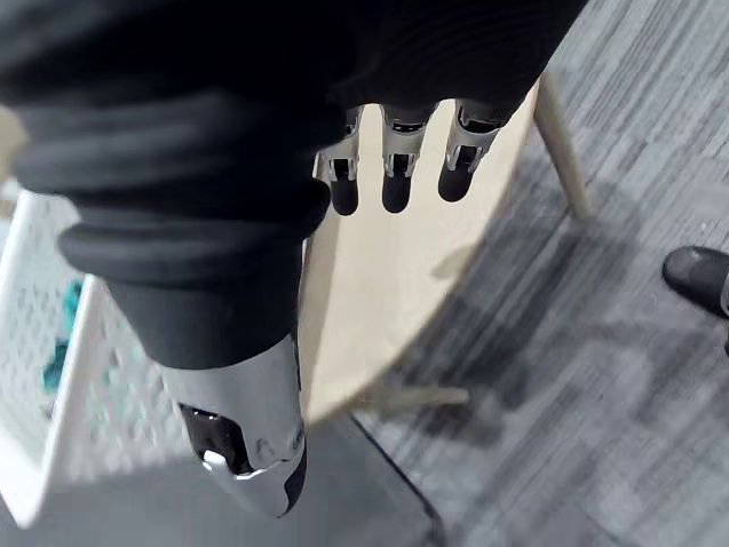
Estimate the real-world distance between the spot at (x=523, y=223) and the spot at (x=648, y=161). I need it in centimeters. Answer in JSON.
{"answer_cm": 18.4}
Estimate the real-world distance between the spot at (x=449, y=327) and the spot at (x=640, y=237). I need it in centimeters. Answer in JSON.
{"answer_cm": 31.3}
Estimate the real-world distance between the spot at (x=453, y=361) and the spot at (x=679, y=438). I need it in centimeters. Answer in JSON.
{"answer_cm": 30.9}
